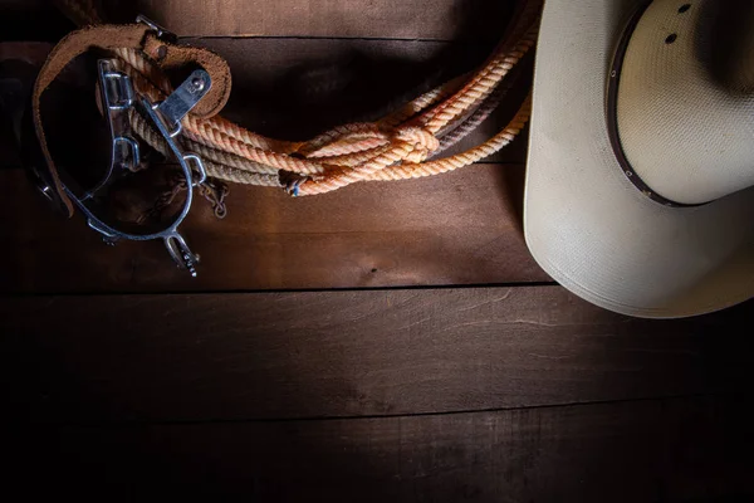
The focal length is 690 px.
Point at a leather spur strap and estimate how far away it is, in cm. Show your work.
Position in the image: (122, 42)
Edges: (34, 120), (205, 49)
Span in pixels = sqrt((205 - 34)^2 + (120 - 49)^2) = 185 px
Actual span: about 11.7 cm
Depth = focal length * actual span / span in pixels = 690 * 11.7 / 185 = 43.6 cm
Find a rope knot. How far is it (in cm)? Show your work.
Position in the image: (419, 142)
Edges: (398, 128), (431, 152)
Span in pixels = sqrt((431 - 398)^2 + (152 - 128)^2) = 41 px
Actual span: about 2.8 cm
Depth = focal length * actual span / span in pixels = 690 * 2.8 / 41 = 47.1 cm
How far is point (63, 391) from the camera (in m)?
0.53
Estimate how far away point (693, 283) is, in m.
0.51
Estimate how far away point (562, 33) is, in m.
0.45
